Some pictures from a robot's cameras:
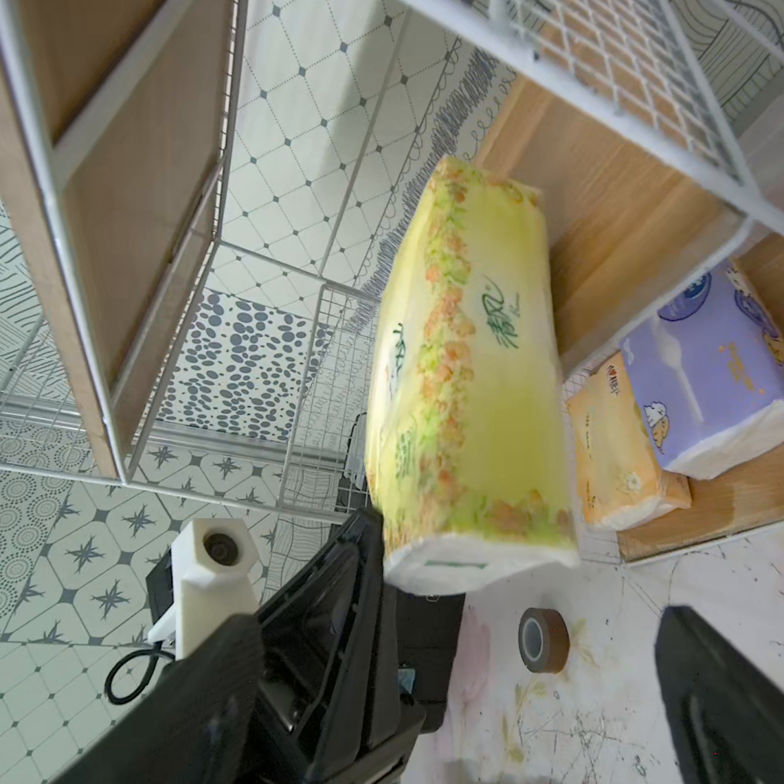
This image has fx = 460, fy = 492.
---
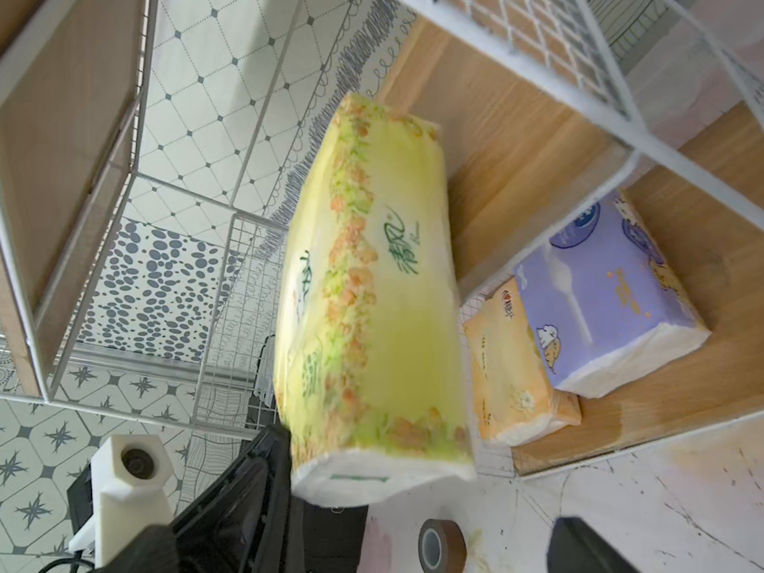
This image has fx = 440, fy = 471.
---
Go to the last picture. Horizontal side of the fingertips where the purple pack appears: right
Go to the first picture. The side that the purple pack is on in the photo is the right.
